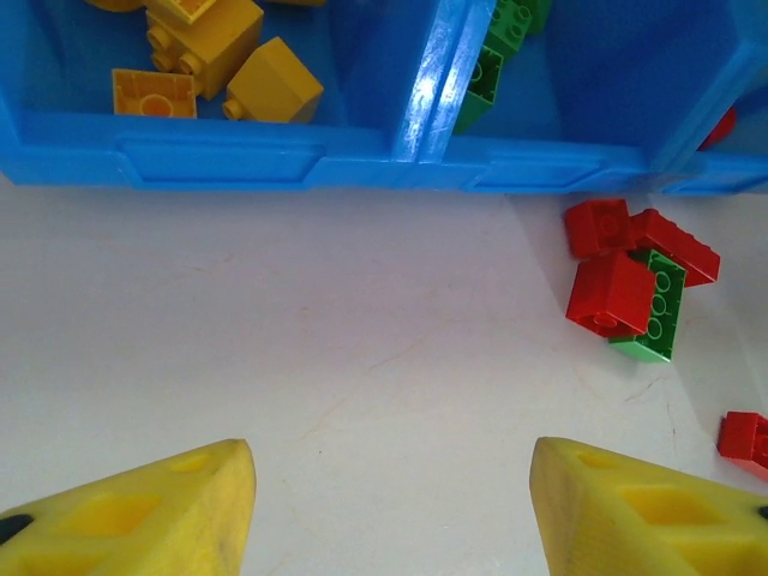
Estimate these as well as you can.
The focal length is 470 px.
Because of the small red lego @ (598, 227), which side of the frame is the safe lane, right or left?
Left
Scanning the photo bottom row first and moving up, which gets encountered earlier, the orange-yellow plastic lego brick @ (273, 89) or the small red lego @ (598, 227)?
The small red lego
A curtain drawn sideways across the camera's view hides the small red lego @ (598, 227) sooner than the orange-yellow plastic lego brick @ (273, 89). Was it drawn from the left or right?
Right
If objects in the photo were listed from top to bottom, which of the small red lego @ (598, 227) or the green lego @ (484, 84) would come later?
The small red lego
